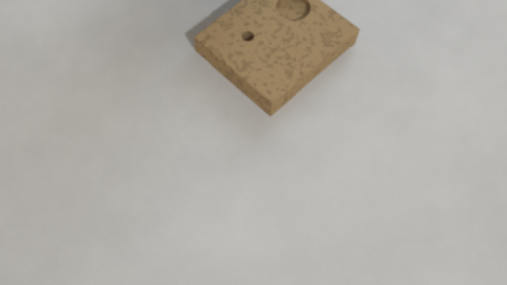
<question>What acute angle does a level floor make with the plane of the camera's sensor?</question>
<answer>28 deg</answer>
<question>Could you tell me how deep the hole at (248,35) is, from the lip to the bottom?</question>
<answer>0.8 cm</answer>
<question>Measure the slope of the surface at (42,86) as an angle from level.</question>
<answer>0 deg</answer>
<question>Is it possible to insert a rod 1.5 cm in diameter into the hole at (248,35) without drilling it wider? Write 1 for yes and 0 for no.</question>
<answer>0</answer>
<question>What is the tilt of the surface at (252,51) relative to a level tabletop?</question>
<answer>0 deg</answer>
